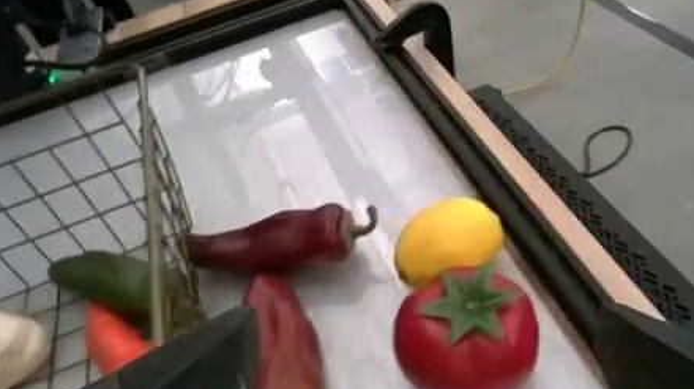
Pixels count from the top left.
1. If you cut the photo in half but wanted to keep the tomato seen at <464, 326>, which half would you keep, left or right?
right
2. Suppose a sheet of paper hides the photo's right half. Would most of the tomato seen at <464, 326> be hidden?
yes
